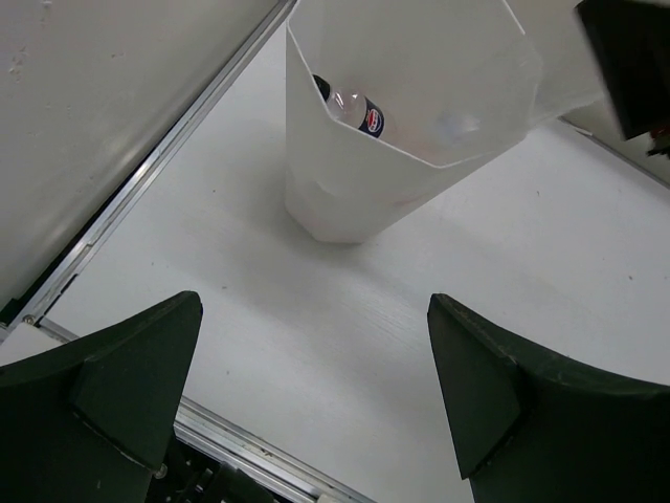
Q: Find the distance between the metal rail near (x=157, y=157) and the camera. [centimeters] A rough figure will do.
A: 55
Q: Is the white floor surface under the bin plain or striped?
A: Plain
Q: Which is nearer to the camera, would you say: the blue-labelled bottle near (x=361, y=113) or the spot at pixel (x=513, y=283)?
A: blue-labelled bottle near (x=361, y=113)
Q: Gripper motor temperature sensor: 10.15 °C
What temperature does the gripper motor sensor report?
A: The gripper motor sensor reports 10.15 °C.
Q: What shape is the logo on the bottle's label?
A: Round
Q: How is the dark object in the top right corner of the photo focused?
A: Blurry, out of focus
